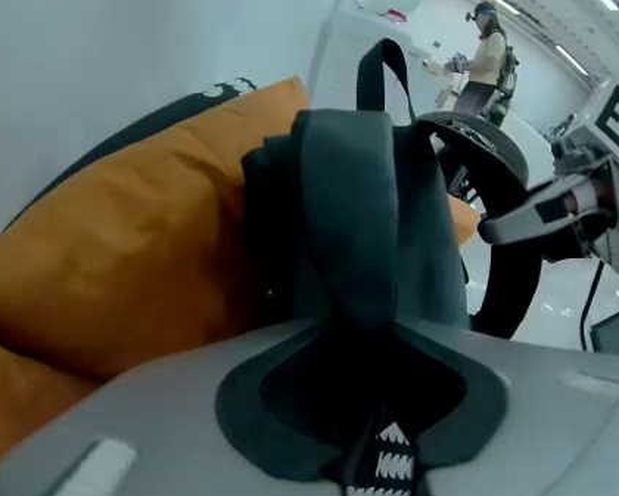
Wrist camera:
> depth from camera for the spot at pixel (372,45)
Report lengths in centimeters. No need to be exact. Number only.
54
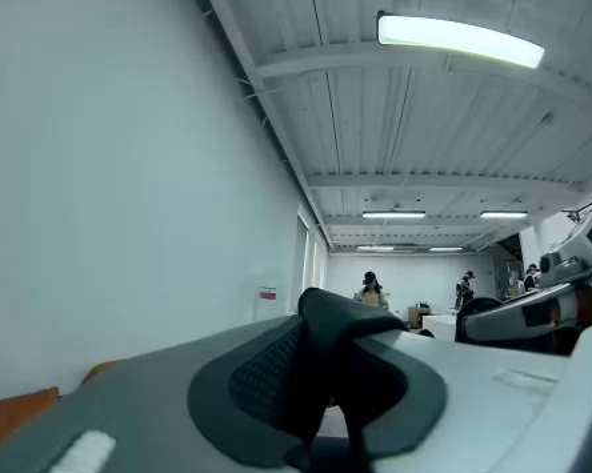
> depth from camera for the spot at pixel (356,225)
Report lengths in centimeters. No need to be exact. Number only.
487
